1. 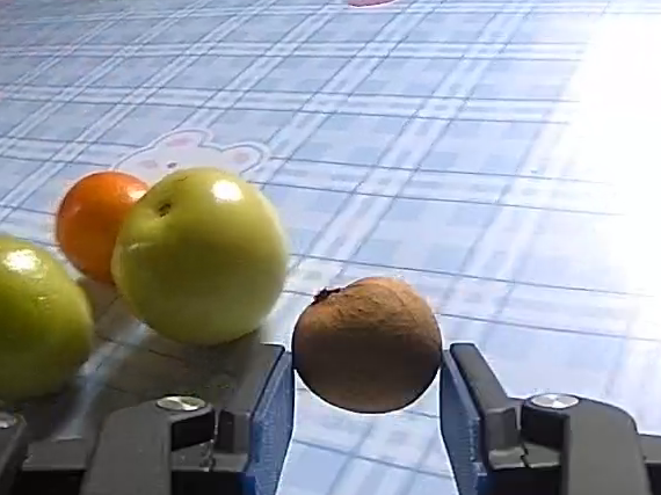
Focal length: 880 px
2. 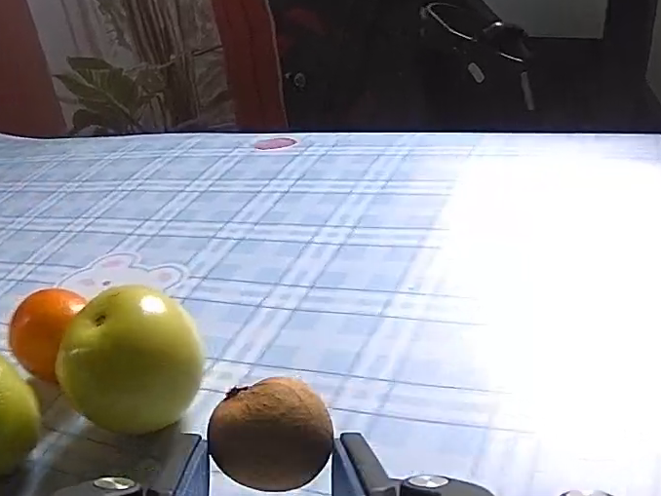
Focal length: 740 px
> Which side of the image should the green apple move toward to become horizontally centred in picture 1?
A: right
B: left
A
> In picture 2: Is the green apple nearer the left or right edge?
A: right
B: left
B
